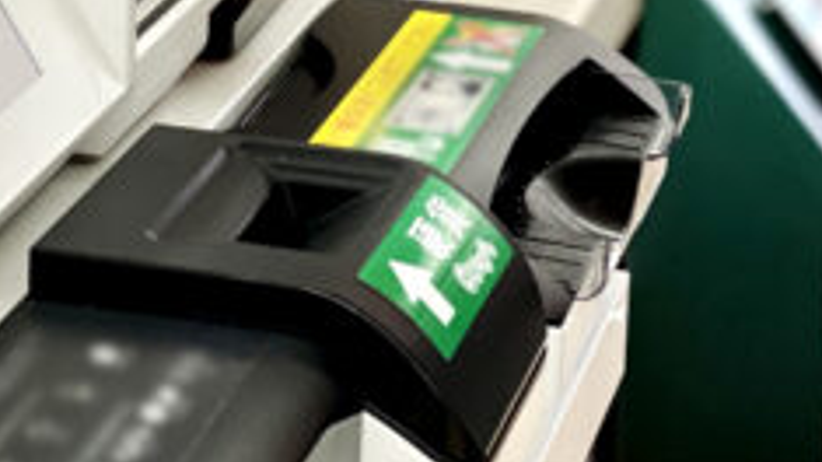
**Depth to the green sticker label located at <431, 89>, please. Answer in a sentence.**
Looking through the camera, the green sticker label located at <431, 89> is about 110.6 cm away.

